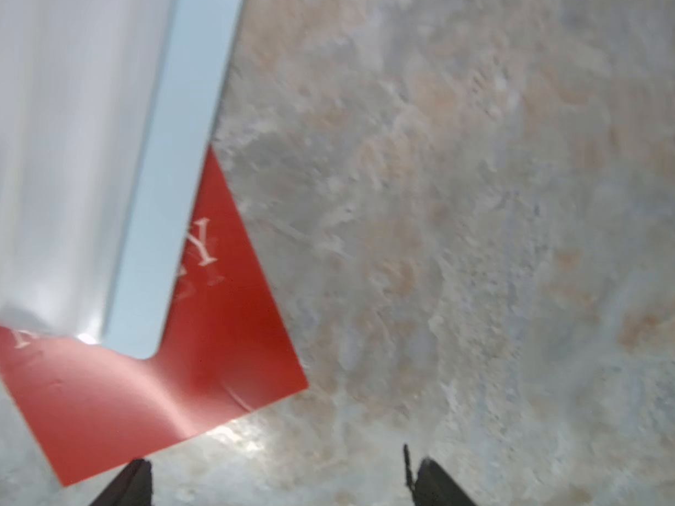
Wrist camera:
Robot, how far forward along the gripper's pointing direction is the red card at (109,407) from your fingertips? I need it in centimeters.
3.1
